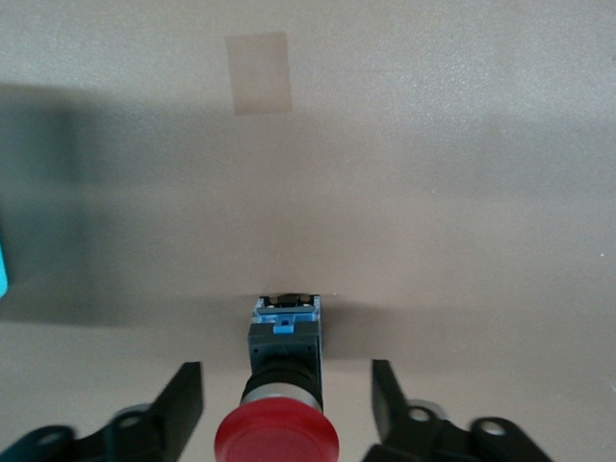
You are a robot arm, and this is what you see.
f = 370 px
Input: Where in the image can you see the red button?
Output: (277, 438)
